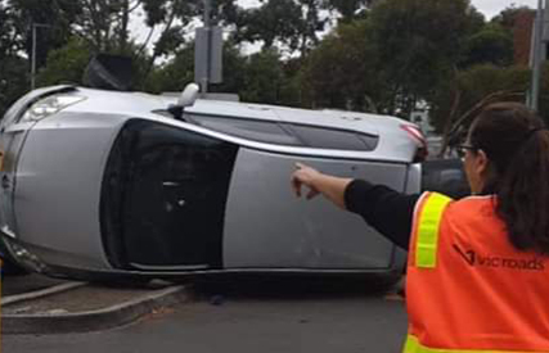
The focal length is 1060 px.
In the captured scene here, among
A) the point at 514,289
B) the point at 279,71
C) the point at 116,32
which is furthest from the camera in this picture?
the point at 279,71

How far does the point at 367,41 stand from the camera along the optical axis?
30830 mm

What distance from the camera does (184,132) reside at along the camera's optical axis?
914 cm

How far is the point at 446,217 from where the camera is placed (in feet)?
8.50

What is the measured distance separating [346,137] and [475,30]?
2124cm

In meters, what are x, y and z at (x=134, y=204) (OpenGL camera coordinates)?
(-1.20, -0.24, -9.09)

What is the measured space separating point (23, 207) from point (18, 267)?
2098 millimetres

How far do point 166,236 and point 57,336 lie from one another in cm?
173

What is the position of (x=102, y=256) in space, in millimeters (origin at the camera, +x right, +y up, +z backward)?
(-1483, -687, -9103)

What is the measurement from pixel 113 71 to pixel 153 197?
190 cm

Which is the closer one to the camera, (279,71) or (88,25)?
(88,25)

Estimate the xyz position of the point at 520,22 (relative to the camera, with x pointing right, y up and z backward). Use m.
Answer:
(12.02, 7.56, -52.53)

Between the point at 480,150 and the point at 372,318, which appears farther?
the point at 372,318

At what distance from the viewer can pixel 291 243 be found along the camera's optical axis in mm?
9436

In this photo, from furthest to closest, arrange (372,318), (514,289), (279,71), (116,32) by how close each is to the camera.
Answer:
(279,71)
(116,32)
(372,318)
(514,289)

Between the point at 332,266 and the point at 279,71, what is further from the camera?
the point at 279,71

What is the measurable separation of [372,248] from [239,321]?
5.36ft

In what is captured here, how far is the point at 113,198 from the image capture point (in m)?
8.98

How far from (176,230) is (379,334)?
201 cm

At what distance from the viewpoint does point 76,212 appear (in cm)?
893

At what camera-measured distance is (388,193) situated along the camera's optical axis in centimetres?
285

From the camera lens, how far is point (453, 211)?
2602mm

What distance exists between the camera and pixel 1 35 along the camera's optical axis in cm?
4301
